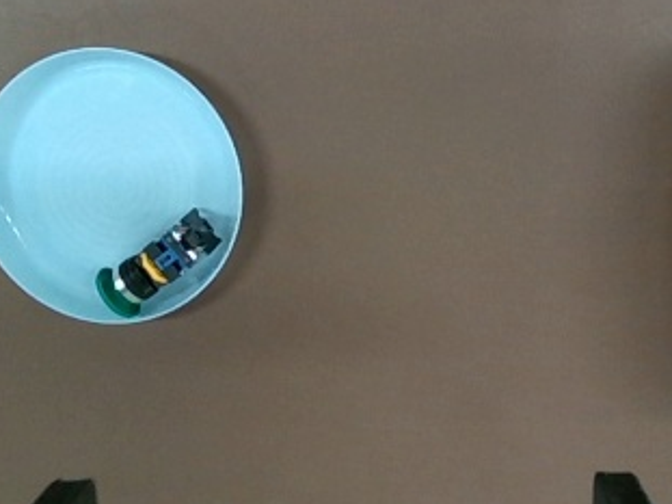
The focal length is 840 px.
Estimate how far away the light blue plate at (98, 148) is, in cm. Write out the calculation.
Real size ≈ 18.2 cm
Edges: (105, 48), (105, 323)
Size in the image = 323 − 48 = 275 px
Depth = focal length × real size / size in the image = 840 × 18.2 / 275 = 55.6 cm
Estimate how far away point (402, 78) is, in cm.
54.0
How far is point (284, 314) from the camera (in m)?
0.57
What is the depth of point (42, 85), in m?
0.55
